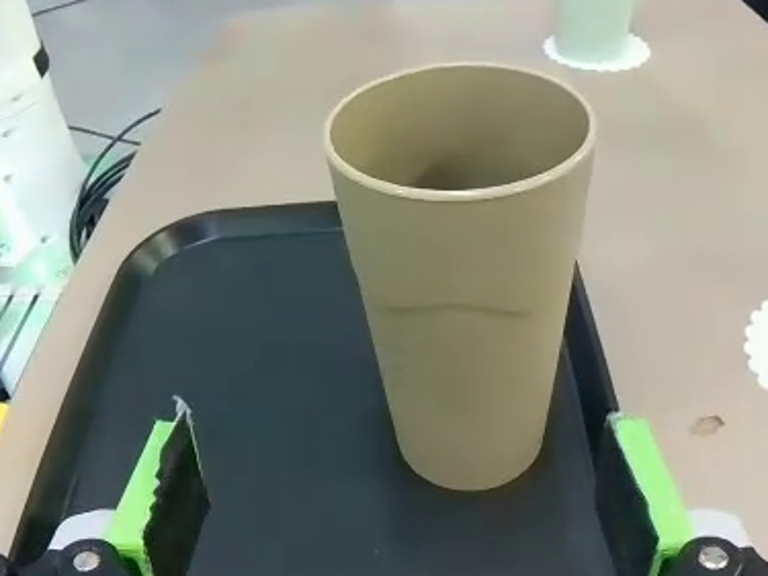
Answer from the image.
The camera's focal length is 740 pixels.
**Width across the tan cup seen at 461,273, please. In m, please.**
0.071 m

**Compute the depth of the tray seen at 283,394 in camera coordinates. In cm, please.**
34.9 cm

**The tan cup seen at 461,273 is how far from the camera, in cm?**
21.5 cm

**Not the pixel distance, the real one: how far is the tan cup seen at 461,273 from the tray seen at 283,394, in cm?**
16.6 cm

